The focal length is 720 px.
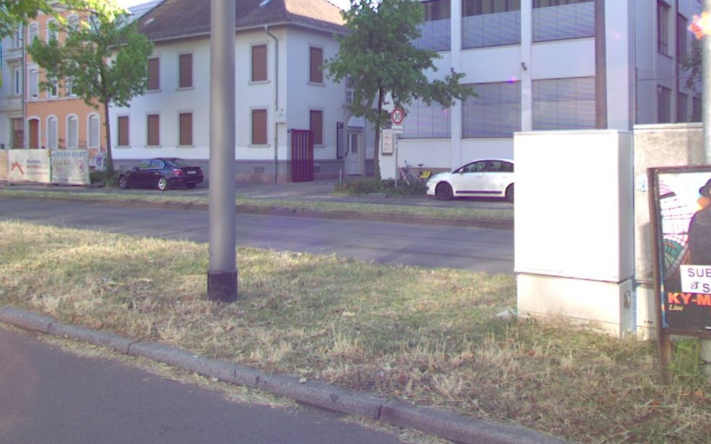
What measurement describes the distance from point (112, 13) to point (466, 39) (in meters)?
18.6

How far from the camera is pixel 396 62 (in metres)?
25.5

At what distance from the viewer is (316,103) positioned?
37.6m

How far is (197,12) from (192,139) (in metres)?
8.28

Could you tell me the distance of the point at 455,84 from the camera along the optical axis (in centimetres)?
2693

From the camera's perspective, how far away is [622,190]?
510 centimetres

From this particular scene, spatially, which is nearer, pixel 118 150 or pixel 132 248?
pixel 132 248

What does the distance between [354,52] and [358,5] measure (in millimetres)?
1975

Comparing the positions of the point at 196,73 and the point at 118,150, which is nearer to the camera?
the point at 196,73

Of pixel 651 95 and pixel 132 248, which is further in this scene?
pixel 651 95

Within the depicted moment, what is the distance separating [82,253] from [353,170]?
32.4 meters

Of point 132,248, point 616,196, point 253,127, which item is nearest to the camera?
point 616,196

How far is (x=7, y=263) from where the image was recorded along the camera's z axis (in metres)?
8.33

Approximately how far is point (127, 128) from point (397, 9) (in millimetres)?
22584

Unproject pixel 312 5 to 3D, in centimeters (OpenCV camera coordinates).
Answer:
(-248, -1222, 4069)

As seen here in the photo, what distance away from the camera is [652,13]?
2883 cm

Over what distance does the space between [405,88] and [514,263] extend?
16148 millimetres

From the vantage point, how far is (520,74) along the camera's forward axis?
28408 mm

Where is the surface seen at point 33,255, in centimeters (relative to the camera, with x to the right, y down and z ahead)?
(-385, 38, 873)

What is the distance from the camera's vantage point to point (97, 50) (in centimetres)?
3679

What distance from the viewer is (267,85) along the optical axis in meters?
36.3

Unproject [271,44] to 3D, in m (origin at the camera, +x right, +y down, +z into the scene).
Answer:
(-4.25, -8.78, 35.96)

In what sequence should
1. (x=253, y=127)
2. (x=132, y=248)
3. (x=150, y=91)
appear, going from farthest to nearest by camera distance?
(x=150, y=91) → (x=253, y=127) → (x=132, y=248)
